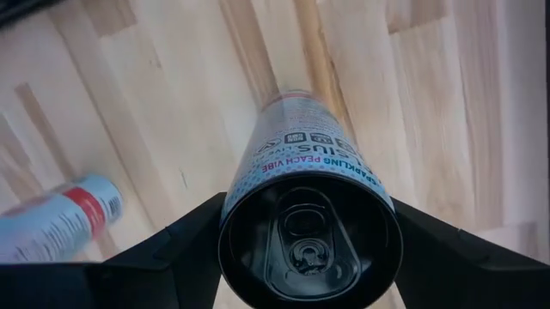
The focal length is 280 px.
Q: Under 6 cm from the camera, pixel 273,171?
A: no
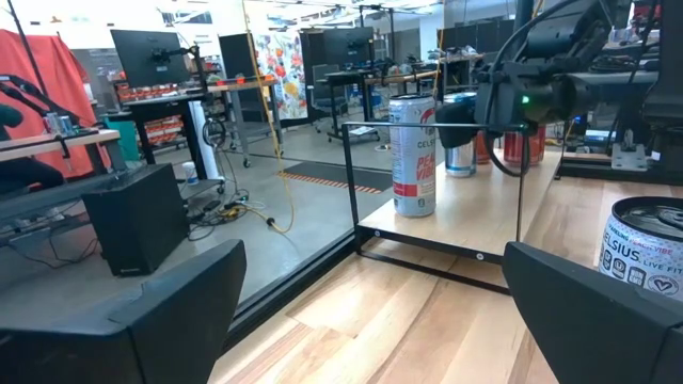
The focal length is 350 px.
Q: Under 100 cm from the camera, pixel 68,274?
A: no
